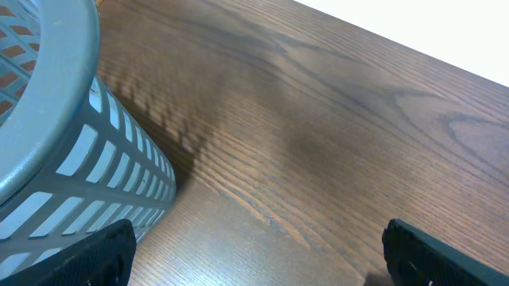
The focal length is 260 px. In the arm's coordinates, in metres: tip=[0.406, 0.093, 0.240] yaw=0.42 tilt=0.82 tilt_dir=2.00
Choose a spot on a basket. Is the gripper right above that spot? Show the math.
Basket: at (48, 119)
Going straight down, the gripper lands at: (256, 238)
Error right in the picture ~ -0.080 m
Error up in the picture ~ 0.041 m
Picture right, in the arm's axes = (cos(yaw), sin(yaw)) = (cos(0.42), sin(0.42)) = (0.913, 0.408)
Picture up, in the arm's axes = (-sin(yaw), cos(yaw)) = (-0.408, 0.913)
Move = error right * picture right + error up * picture up = -0.080 * (0.913, 0.408) + 0.041 * (-0.408, 0.913) = (-0.090, 0.005) m
Goal = tip + move = (0.406, 0.093) + (-0.090, 0.005) = (0.316, 0.098) m
Length of the move = sqrt((-0.090)**2 + 0.005**2) = 0.090 m
Lined up (within 0.02 m)? 0.090 >= 0.02, so no
